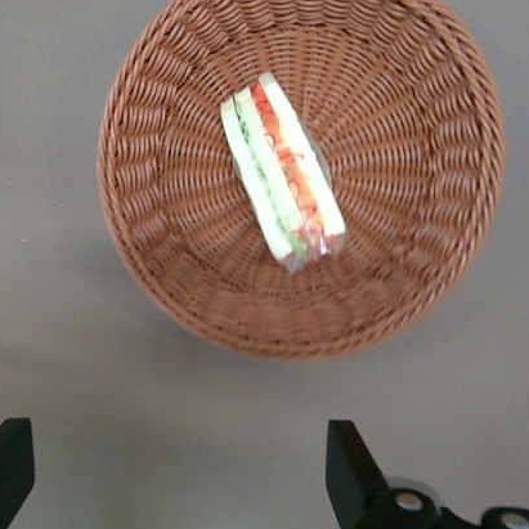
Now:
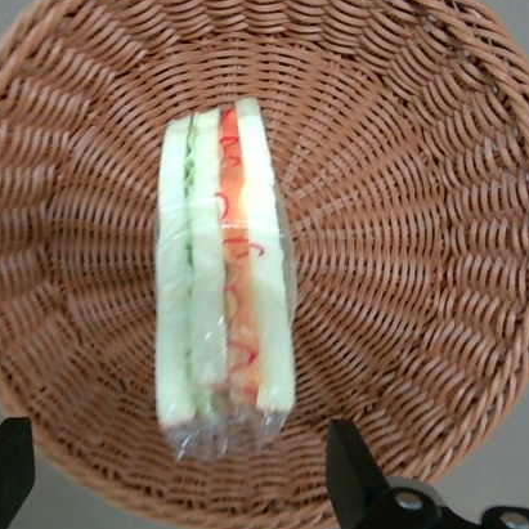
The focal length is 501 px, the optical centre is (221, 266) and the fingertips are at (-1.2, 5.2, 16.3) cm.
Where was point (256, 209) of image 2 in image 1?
[291, 135]
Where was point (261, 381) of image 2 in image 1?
[324, 220]
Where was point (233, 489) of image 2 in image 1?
[332, 328]
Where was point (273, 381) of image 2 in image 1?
[330, 218]
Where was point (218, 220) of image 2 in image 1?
[271, 148]
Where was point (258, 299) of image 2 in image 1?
[308, 180]
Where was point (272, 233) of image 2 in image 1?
[305, 145]
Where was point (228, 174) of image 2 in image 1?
[268, 121]
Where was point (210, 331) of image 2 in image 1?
[287, 205]
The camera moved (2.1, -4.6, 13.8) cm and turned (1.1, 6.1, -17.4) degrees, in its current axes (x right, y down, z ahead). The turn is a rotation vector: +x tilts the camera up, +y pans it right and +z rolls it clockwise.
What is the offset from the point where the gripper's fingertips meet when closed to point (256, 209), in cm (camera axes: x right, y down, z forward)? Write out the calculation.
Match in image 1: (291, 135)
Lens distortion: small
With the camera's turn undone = (291, 135) rotated by (-1.1, -6.1, 17.4) degrees = (272, 165)
Parallax in y = 165 - 209 = -44 px
Pixels from centre = 165 - 266 = -101 px
Depth = (focal length · move down - pixels from centre · move ahead) / parallax = (501 · (-4.6) - (-101) · 13.8) / (-44) = (-2304.6 - (-1393.8)) / (-44) = -910.8 / (-44) = 20.7 cm
Right of the camera = (x - centre x) · depth / focal length = (256 - 221) · 20.7 / 501 = 1.4 cm
Down from the camera = (y - centre y) · depth / focal length = (209 - 266) · 20.7 / 501 = -2.4 cm
Offset = (right, down, depth) - fingertips = (1.4, -2.4, 20.7) - (-1.2, 5.2, 16.3) = (2.6, -7.6, 4.4) cm
Would the fingertips close on that exact spot? no
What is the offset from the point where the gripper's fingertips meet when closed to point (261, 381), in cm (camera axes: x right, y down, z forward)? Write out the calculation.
Match in image 1: (324, 220)
Lens distortion: small
With the camera's turn undone = (324, 220) rotated by (-1.1, -6.1, 17.4) degrees = (277, 255)
Parallax in y = 255 - 381 = -126 px
Pixels from centre = 255 - 266 = -11 px
Depth = (focal length · move down - pixels from centre · move ahead) / parallax = (501 · (-4.6) - (-11) · 13.8) / (-126) = (-2304.6 - (-151.8)) / (-126) = -2152.8 / (-126) = 17.1 cm
Right of the camera = (x - centre x) · depth / focal length = (261 - 221) · 17.1 / 501 = 1.4 cm
Down from the camera = (y - centre y) · depth / focal length = (381 - 266) · 17.1 / 501 = 3.9 cm
Offset = (right, down, depth) - fingertips = (1.4, 3.9, 17.1) - (-1.2, 5.2, 16.3) = (2.6, -1.3, 0.8) cm
Would the fingertips close on that exact spot? maybe
